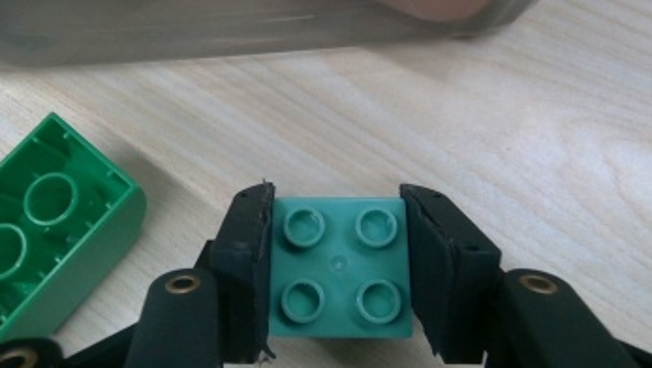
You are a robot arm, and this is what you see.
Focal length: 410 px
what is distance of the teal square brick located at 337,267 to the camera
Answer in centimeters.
9 centimeters
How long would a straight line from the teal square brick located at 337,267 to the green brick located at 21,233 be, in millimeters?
73 millimeters
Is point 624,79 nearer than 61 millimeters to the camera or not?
no
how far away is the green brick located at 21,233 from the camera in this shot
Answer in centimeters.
9 centimeters
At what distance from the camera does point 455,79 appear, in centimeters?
13 centimeters
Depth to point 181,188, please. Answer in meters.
0.12 meters
